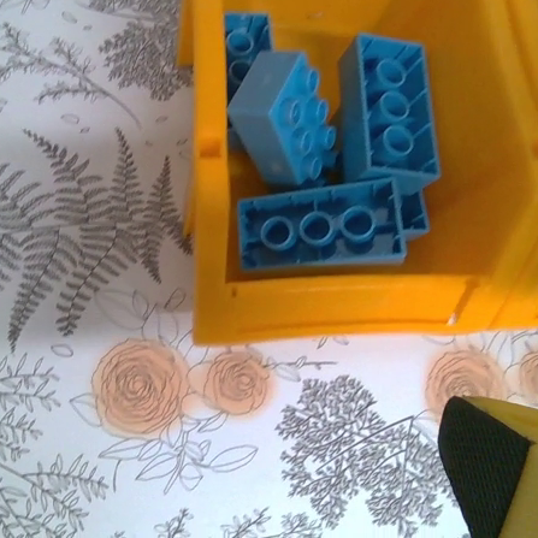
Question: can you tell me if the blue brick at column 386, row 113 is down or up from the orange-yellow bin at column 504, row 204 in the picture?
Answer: Up

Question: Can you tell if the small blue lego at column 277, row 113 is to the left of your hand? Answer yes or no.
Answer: No

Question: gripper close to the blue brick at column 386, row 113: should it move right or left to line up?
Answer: Right

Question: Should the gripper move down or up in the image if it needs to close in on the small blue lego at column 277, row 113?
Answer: Up

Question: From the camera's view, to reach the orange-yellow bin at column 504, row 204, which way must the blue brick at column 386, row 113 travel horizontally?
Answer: Right

